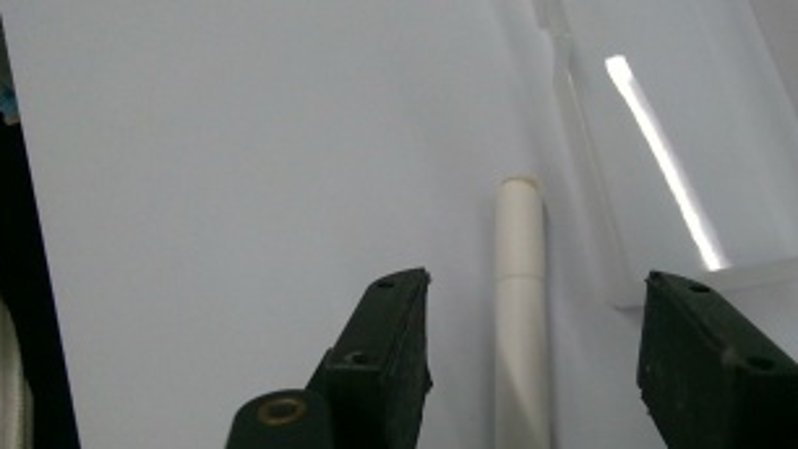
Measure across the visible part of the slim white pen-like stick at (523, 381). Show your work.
Actual size ≈ 1.3 cm
Endpoints: (496, 381), (551, 381)
Size in the image = 551 - 496 = 55 px
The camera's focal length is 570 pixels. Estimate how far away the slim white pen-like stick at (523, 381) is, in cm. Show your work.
Distance = focal length · actual size / size in the image = 570 · 1.3 / 55 = 13.5 cm
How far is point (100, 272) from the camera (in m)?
0.16
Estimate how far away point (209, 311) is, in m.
0.15
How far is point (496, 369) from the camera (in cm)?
14.2
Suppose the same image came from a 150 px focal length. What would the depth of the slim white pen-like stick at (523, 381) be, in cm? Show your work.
Distance = focal length · actual size / size in the image = 150 · 1.3 / 55 = 3.5 cm
